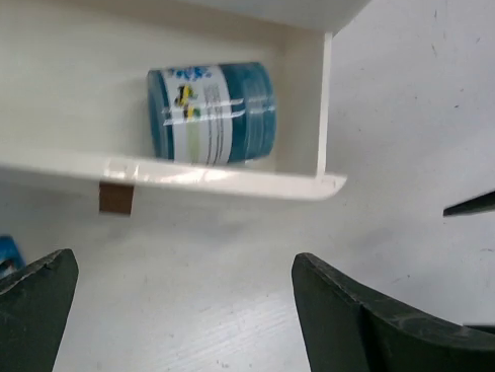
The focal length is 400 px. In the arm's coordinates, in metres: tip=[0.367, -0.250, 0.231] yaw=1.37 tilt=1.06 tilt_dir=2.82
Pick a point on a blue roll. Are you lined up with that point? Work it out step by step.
Blue roll: at (212, 110)
Where the gripper would land if it went straight down: (141, 273)
Error right in the image ≈ 0.026 m
Error up in the image ≈ 0.088 m
Image right, in the arm's axes = (cos(yaw), sin(yaw)) = (cos(1.37), sin(1.37)) = (0.199, 0.980)
Image up, in the arm's axes = (-sin(yaw), cos(yaw)) = (-0.980, 0.199)
Move = error right · image right + error up · image up = 0.026 · (0.199, 0.980) + 0.088 · (-0.980, 0.199) = (-0.081, 0.043) m
New position = tip + move = (0.367, -0.250) + (-0.081, 0.043) = (0.286, -0.207) m
Distance to move = √((-0.081)² + 0.043²) = 0.092 m
Lined up (within 0.02 m)? 0.092 ≥ 0.02, so no
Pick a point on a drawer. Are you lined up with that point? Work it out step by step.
Drawer: at (12, 150)
Where the gripper would land if it went straight down: (141, 273)
Error right in the image ≈ -0.078 m
Error up in the image ≈ 0.058 m
Image right, in the arm's axes = (cos(yaw), sin(yaw)) = (cos(1.37), sin(1.37)) = (0.199, 0.980)
Image up, in the arm's axes = (-sin(yaw), cos(yaw)) = (-0.980, 0.199)
Move = error right · image right + error up · image up = -0.078 · (0.199, 0.980) + 0.058 · (-0.980, 0.199) = (-0.072, -0.065) m
New position = tip + move = (0.367, -0.250) + (-0.072, -0.065) = (0.295, -0.315) m
Distance to move = √((-0.072)² + (-0.065)²) = 0.097 m
Lined up (within 0.02 m)? 0.097 ≥ 0.02, so no
